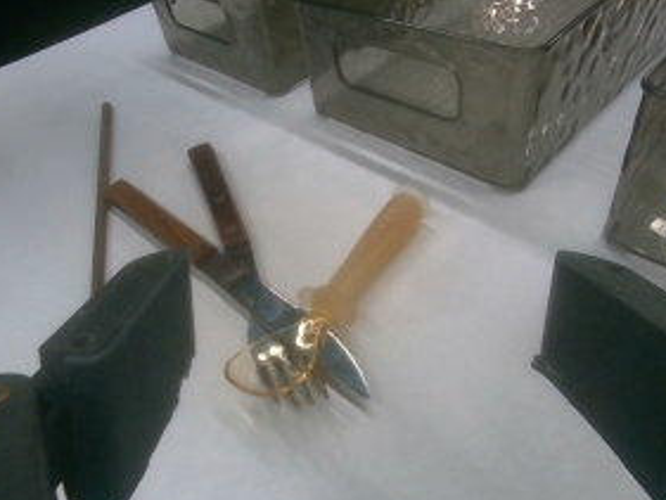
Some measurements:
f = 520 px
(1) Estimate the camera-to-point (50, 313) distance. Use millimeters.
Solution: 249mm.
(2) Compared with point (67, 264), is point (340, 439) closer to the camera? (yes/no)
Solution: Yes.
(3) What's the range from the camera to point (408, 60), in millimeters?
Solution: 257mm.
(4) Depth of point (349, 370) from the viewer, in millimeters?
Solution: 200mm.
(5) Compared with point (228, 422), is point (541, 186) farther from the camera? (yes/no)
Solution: Yes.
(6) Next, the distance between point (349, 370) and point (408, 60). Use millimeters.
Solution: 156mm.
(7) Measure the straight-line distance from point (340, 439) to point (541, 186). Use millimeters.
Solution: 165mm.
